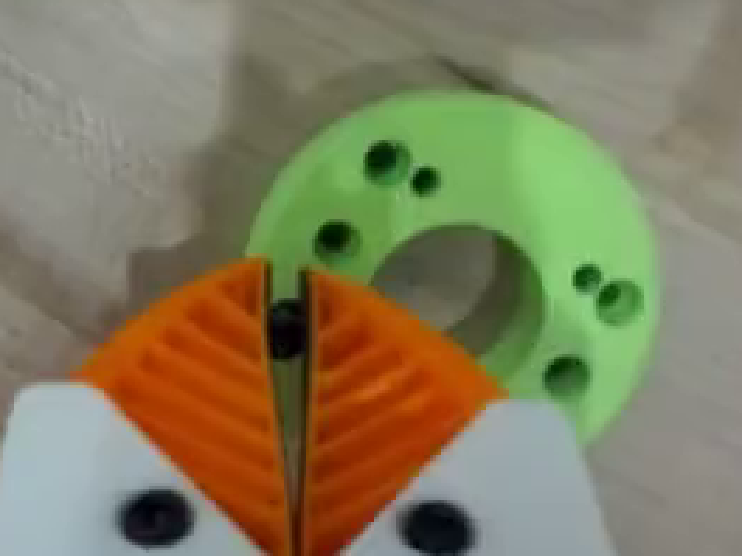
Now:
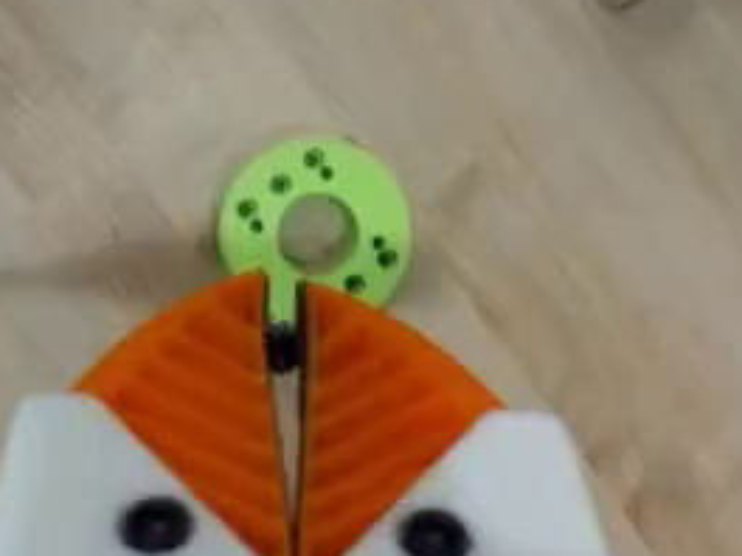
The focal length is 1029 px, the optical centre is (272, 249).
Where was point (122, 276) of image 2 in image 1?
hidden
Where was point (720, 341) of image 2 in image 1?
out of view
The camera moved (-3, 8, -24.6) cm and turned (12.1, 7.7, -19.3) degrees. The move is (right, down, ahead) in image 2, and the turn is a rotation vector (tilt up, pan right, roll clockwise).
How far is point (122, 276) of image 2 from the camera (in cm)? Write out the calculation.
Same point in image 1: hidden, so can't triangulate
Estimated depth: about 47.2 cm
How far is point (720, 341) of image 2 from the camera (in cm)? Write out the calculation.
Same point in image 1: out of view, so can't triangulate
Estimated depth: about 52.0 cm
